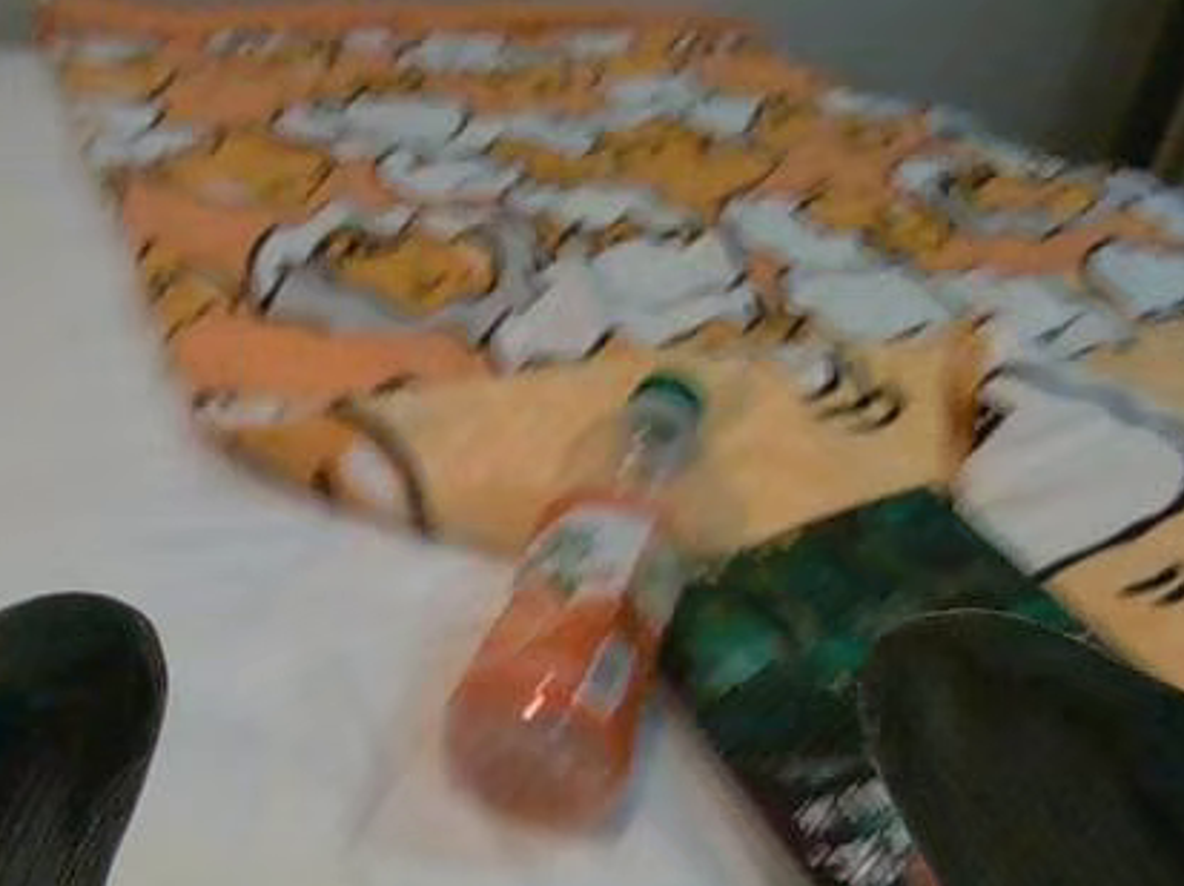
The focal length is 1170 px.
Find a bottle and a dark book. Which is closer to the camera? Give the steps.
Bottle: at (546, 703), depth ≈ 31.4 cm
Dark book: at (775, 629), depth ≈ 38.3 cm
Compare the depths: 31.4 < 38.3
Closer: bottle
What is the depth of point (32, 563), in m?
0.426
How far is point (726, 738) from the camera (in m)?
0.350
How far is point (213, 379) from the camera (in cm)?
52.1
